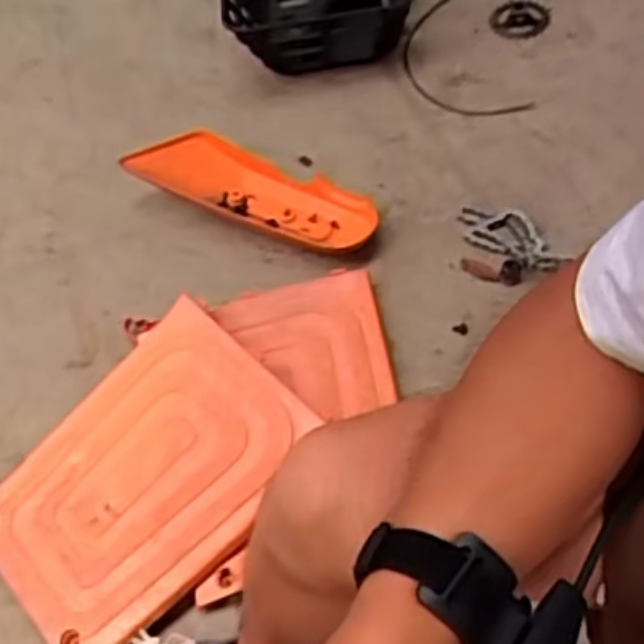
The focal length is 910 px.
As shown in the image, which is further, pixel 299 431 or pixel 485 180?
pixel 485 180

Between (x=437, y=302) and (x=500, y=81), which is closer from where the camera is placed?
(x=437, y=302)

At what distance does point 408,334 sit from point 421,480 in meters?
0.640

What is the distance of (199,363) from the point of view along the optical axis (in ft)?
3.213

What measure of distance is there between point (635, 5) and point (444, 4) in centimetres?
28.5

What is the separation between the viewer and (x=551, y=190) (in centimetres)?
113.3

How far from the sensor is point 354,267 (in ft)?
3.524

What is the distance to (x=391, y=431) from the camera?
455mm

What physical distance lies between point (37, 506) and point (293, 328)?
0.324m

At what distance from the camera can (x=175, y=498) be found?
2.943 ft

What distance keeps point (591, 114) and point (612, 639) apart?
86.1 cm

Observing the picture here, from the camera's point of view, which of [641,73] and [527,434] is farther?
[641,73]

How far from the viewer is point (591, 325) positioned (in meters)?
0.401

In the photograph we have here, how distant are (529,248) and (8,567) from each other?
665 mm

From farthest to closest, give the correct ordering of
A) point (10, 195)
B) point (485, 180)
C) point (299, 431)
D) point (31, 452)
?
point (10, 195)
point (485, 180)
point (31, 452)
point (299, 431)

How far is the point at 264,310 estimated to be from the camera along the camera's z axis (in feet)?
3.399

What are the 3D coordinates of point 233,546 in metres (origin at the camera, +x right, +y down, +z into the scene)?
(-0.084, 0.215, 0.871)

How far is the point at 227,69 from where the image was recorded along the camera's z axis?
4.490 feet

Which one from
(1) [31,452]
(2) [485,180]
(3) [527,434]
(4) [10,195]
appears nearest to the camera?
(3) [527,434]

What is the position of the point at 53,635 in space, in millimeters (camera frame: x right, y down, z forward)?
(-253, 296, 873)

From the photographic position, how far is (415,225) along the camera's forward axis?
3.697ft

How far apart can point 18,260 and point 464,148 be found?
606mm

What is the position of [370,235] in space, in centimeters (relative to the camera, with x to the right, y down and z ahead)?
(5.9, -10.6, 110.8)
